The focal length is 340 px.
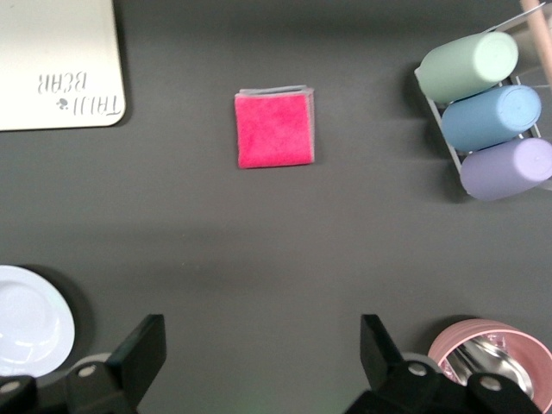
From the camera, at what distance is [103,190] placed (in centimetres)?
57.1

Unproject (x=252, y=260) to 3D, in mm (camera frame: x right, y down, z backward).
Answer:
(-46, 91, -588)

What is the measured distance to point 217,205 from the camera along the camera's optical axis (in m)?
0.570

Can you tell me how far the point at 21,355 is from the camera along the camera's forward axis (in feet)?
2.046

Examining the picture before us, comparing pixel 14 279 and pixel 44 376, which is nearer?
pixel 14 279

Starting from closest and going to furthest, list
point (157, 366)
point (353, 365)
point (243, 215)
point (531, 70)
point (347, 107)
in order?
1. point (157, 366)
2. point (531, 70)
3. point (347, 107)
4. point (243, 215)
5. point (353, 365)

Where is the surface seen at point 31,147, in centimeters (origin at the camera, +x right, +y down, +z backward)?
(-42.0, -10.3, -56.2)

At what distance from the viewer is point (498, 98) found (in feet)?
1.248

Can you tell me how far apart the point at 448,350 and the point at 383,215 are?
236 millimetres

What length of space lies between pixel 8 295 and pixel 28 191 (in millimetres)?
204

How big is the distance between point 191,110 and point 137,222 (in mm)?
216

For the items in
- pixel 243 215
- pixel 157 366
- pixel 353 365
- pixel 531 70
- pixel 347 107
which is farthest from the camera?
pixel 353 365

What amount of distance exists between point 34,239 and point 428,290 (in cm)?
71.2

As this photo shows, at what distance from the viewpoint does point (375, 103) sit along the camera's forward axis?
52.6 cm

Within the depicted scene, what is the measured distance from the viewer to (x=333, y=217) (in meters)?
0.567

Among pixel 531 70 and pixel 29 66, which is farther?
pixel 29 66

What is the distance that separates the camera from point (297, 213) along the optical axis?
568mm

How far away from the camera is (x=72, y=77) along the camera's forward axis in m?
0.531

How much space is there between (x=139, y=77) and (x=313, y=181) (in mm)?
327

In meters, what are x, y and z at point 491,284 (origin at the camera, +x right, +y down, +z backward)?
(0.374, 0.134, -0.582)

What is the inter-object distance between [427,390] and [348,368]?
59.3cm

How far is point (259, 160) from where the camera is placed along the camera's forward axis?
1.745ft
